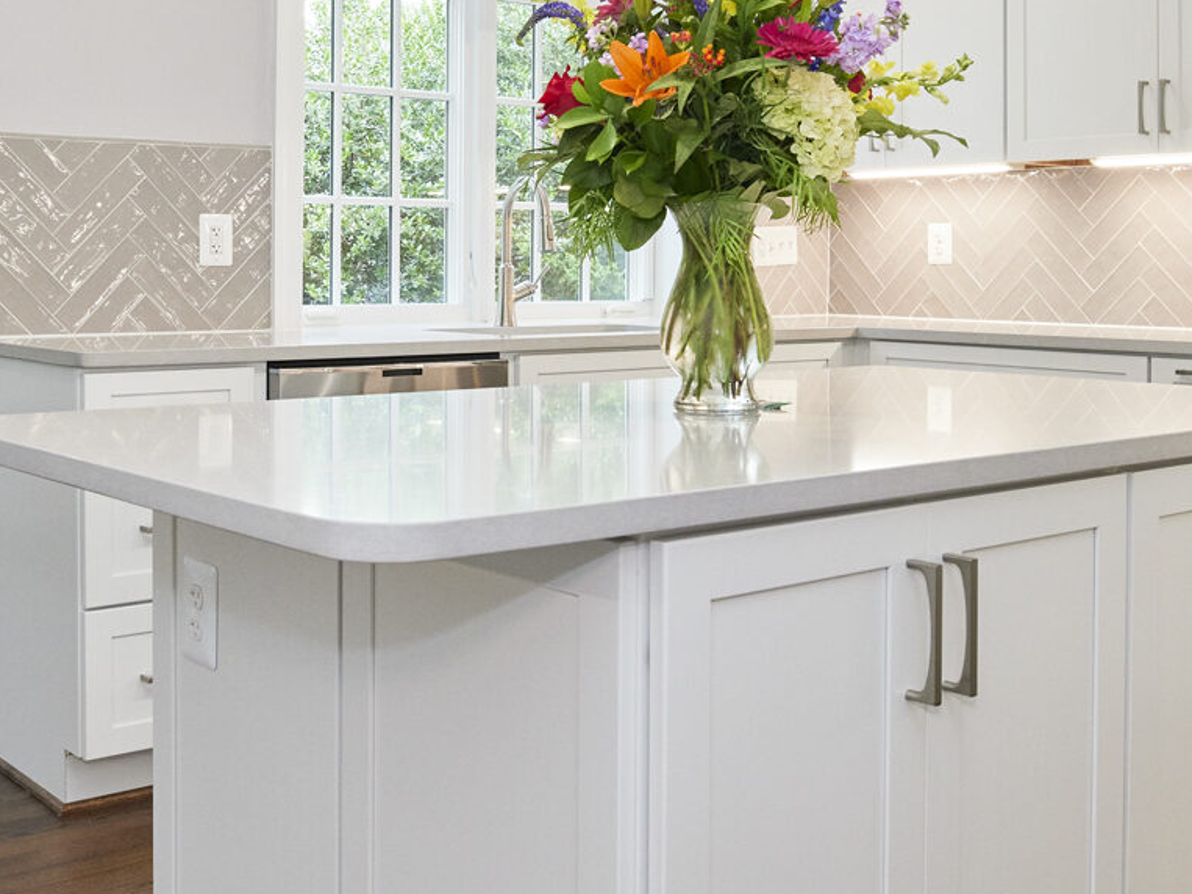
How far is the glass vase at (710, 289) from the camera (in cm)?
209.0
